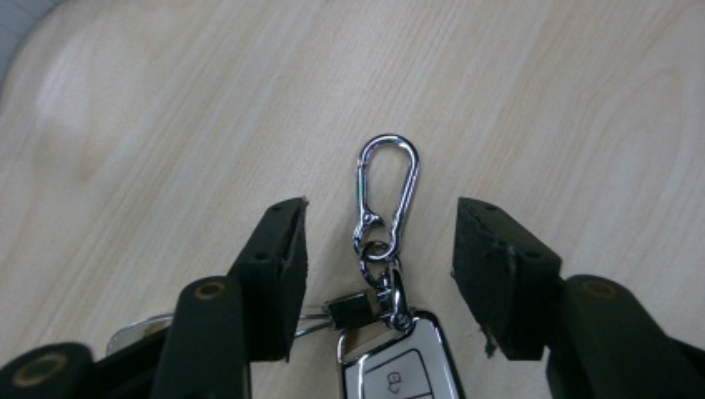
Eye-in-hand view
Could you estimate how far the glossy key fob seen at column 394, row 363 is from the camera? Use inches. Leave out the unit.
4.3
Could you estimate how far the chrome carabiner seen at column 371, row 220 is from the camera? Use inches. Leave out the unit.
5.0
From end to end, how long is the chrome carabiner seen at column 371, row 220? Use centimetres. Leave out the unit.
4.5
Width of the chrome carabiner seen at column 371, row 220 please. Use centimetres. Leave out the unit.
1.9
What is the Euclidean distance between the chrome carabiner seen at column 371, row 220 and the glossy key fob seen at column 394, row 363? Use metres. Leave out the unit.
0.047
